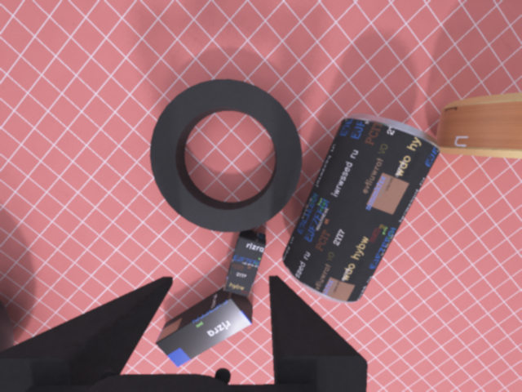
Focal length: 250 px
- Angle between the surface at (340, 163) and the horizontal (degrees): 60 degrees
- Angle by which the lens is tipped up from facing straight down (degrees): 13 degrees
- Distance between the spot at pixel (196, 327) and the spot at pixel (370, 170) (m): 0.19 metres
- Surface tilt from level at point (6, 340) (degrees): 59 degrees
